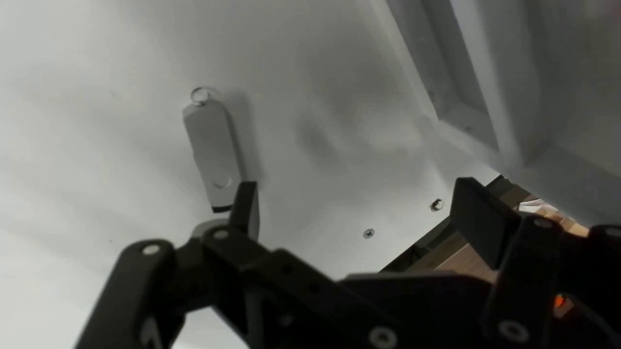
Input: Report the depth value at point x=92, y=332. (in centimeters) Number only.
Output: 7.5
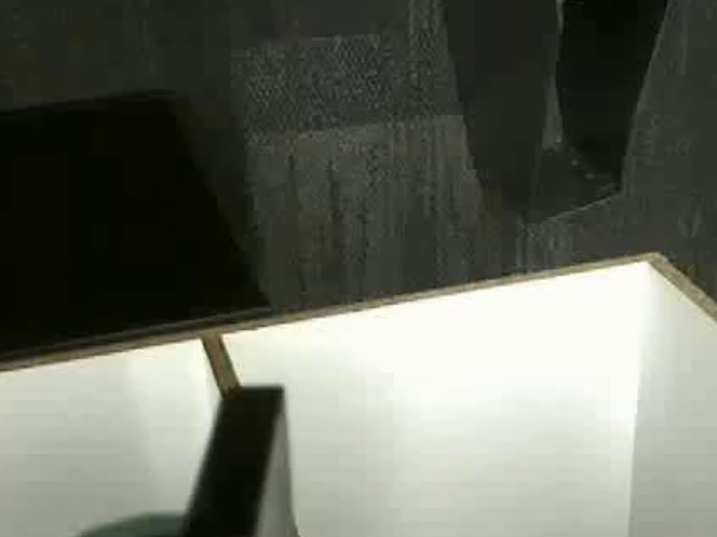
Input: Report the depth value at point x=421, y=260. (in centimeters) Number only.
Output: 128.3
